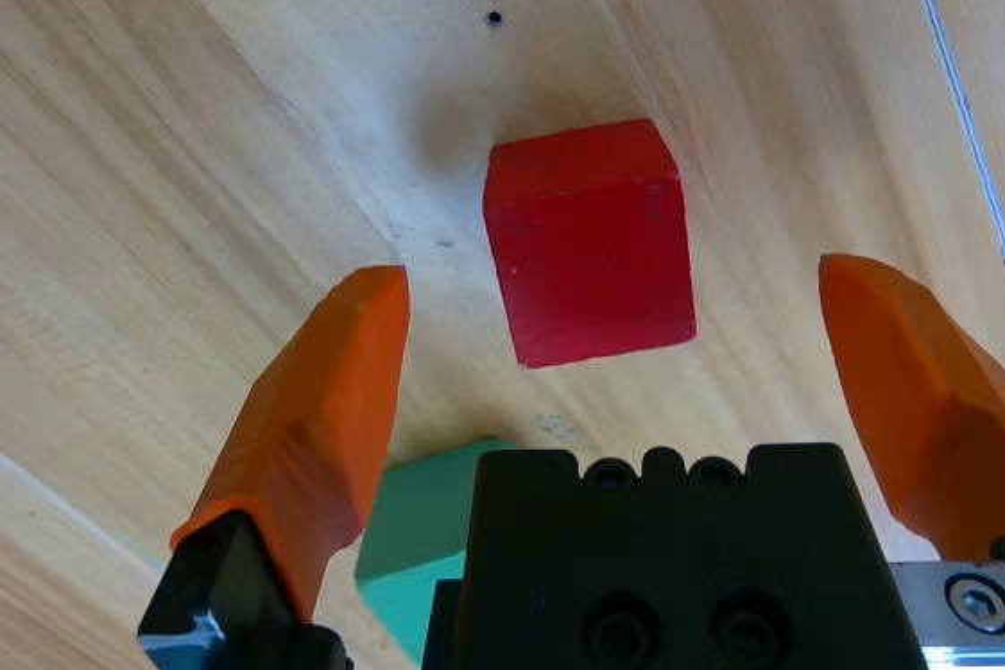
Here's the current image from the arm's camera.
**Can the hand, opened 6 centimeters, get around the matte red cube at pixel 583,205?**
Yes.

